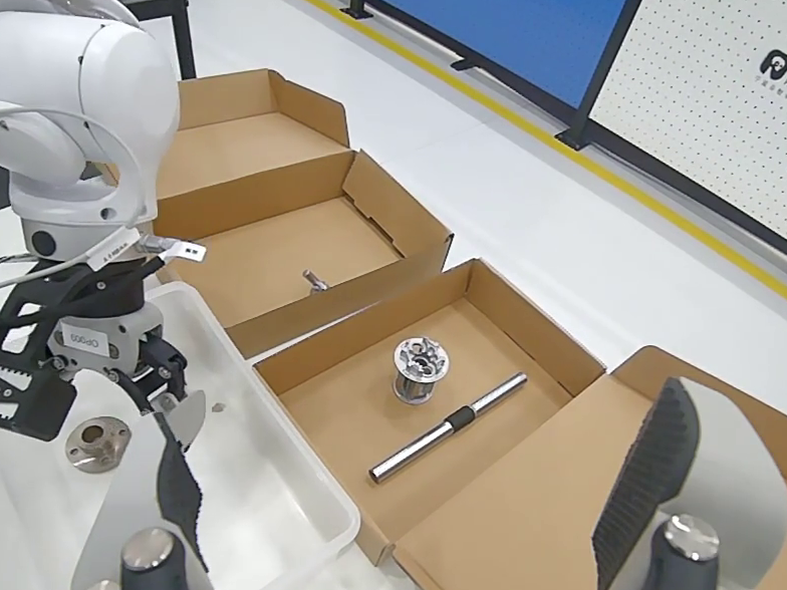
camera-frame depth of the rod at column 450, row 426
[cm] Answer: 50.1 cm
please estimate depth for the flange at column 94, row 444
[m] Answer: 0.421 m
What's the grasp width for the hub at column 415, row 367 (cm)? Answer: 5.4 cm
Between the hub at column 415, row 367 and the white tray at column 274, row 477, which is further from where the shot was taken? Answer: the hub
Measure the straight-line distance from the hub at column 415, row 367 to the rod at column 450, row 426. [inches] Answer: 2.8 in
